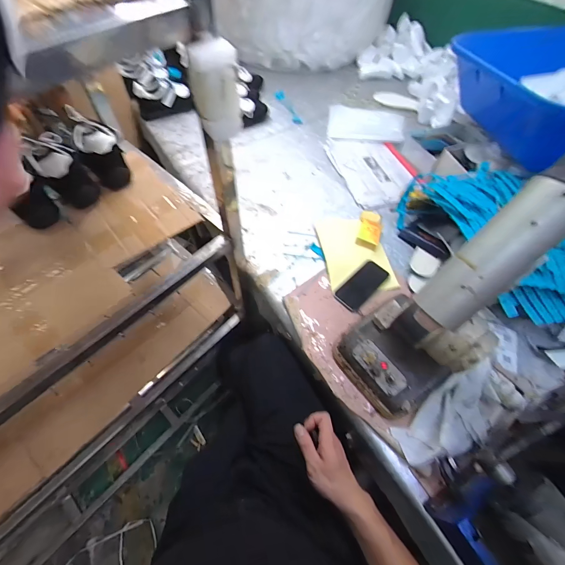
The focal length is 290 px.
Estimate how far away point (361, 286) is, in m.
0.71
